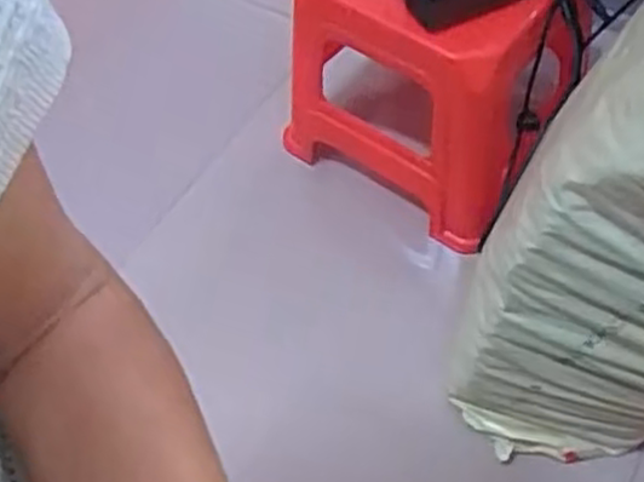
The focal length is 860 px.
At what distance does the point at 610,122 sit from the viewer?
22.09 inches

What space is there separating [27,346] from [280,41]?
85.2 cm

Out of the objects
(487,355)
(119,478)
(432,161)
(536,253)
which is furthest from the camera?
(432,161)

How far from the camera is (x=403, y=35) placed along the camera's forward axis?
0.82 metres

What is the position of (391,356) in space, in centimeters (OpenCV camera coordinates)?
(9.4, 15.0, 114.4)

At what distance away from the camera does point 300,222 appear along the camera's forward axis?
1135 mm

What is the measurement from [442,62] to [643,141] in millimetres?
332

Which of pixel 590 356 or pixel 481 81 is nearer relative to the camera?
pixel 590 356

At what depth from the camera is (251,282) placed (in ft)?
4.05

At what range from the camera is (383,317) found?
1.13 m

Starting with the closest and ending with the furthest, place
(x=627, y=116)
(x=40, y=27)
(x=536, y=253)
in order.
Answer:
(x=40, y=27), (x=627, y=116), (x=536, y=253)

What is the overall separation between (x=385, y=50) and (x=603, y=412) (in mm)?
407

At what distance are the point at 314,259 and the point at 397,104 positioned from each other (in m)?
0.23

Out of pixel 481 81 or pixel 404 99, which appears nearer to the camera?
pixel 481 81

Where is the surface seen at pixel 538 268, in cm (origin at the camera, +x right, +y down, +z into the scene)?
(17.2, 2.2, 67.2)

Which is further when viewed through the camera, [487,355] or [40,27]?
[487,355]

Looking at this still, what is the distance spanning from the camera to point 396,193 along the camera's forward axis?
39.81 inches

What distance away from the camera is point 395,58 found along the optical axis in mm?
840

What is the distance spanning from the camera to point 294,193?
1114 millimetres

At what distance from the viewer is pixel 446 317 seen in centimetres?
106.3

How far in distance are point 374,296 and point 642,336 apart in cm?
50.1

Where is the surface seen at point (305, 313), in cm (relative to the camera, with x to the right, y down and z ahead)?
(-1.9, 9.7, 120.4)

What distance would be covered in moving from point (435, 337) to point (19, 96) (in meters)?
0.86
